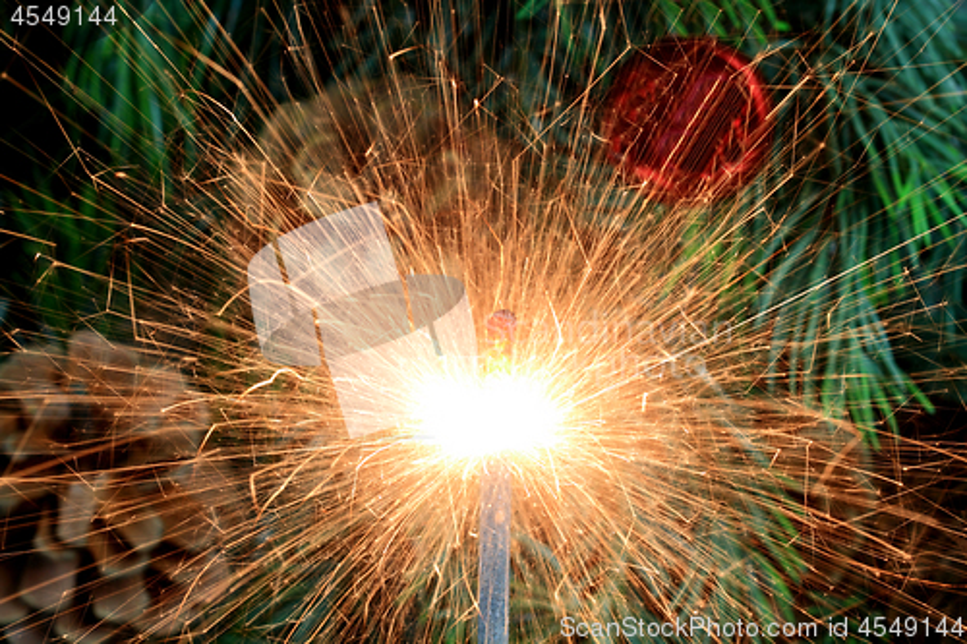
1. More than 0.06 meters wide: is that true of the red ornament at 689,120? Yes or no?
no
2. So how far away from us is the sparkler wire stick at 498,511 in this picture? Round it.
The camera is 0.12 meters from the sparkler wire stick at 498,511.
